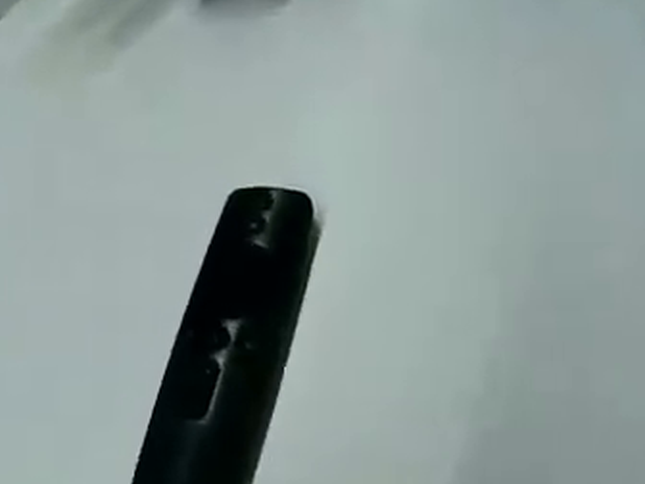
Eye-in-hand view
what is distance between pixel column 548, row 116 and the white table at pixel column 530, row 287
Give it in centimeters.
11.5 centimeters
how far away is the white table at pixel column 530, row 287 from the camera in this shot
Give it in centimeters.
15.5 centimeters
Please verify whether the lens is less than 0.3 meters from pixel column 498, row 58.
yes
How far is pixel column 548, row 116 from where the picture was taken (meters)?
0.205 meters
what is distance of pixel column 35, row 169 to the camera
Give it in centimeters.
23.5 centimeters
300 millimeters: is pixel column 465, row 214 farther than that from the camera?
no
